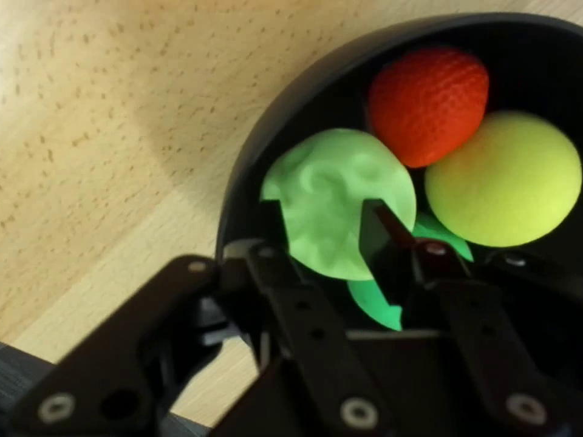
[INFO] distance camera to the surface at (325, 318): 9.0 centimeters.
[INFO] Distance (the surface at (151, 199), the surface at (81, 179)): 3.3 centimeters.
[INFO] range the surface at (242, 141) to the surface at (294, 338): 13.7 centimeters.
